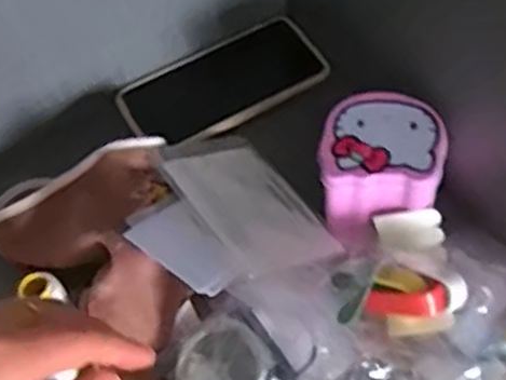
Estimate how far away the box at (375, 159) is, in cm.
52.7
